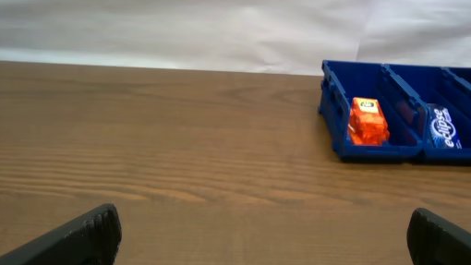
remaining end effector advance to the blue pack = 29.7cm
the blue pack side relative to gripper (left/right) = right
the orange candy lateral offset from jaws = 12.7cm to the right
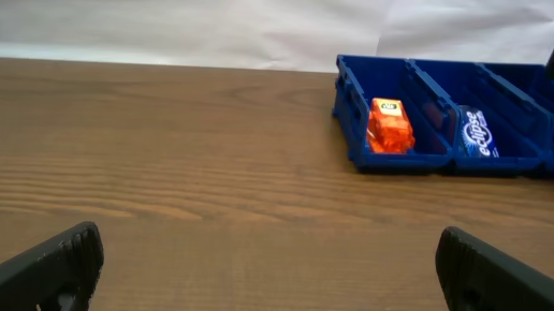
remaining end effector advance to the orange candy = 28.6cm
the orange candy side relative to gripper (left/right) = right
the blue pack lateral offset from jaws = 23.1cm to the right
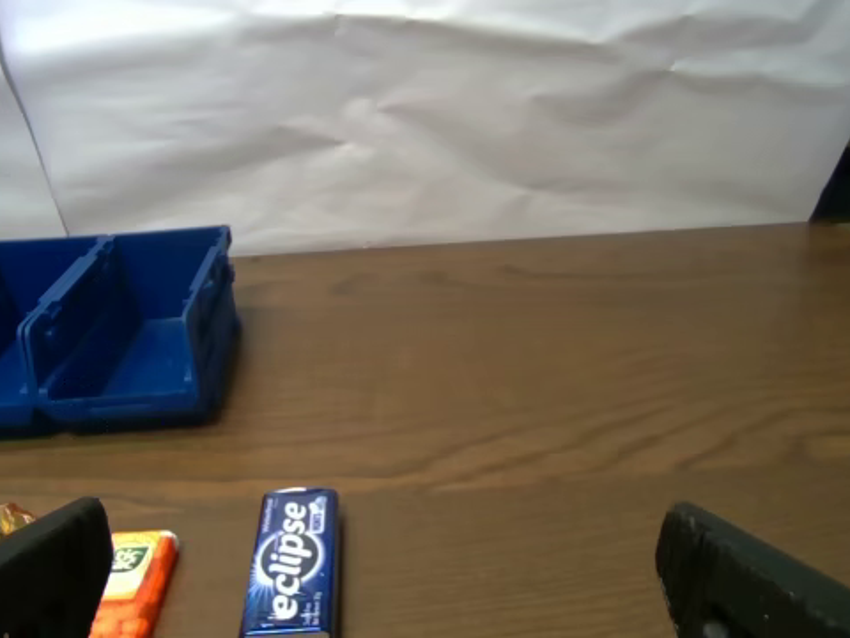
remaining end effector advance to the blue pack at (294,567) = 10.1cm
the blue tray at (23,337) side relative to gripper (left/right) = left
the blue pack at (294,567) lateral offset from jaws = 4.4cm to the left
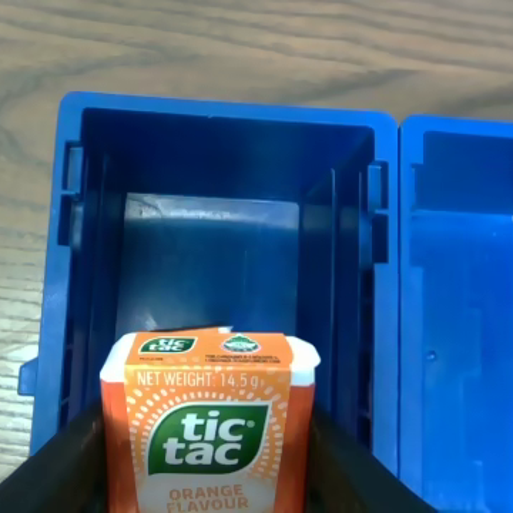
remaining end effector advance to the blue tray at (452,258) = 12.1cm
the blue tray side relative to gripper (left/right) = right
